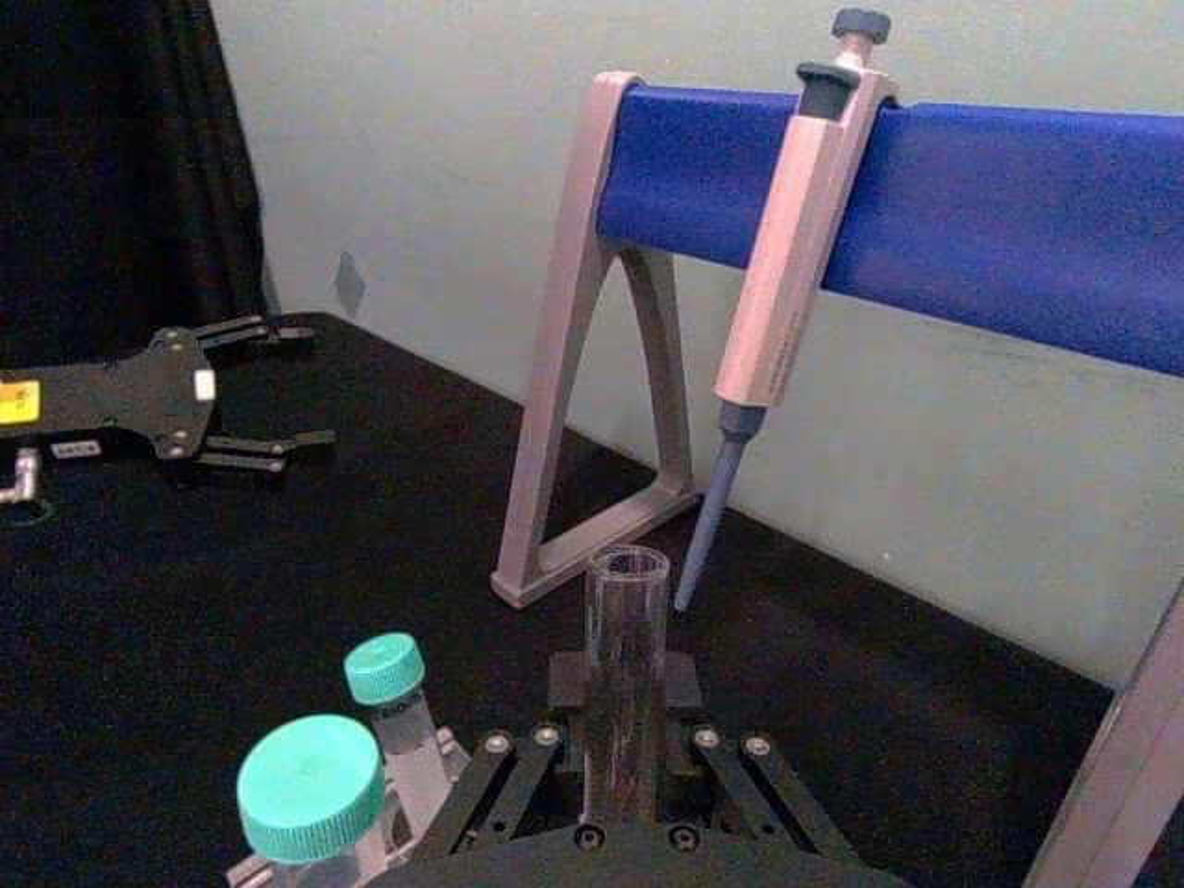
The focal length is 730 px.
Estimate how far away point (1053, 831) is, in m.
0.24
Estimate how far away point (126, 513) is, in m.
0.50
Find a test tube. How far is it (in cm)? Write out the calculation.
Location: (626, 587)
Edges: (586, 683), (662, 685)
Size in pixels = sqrt((662 - 586)^2 + (685 - 683)^2) = 76 px
True size ≈ 1.5 cm
Distance from the camera = focal length * true size / size in pixels = 730 * 1.5 / 76 = 14.4 cm
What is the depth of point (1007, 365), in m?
0.36
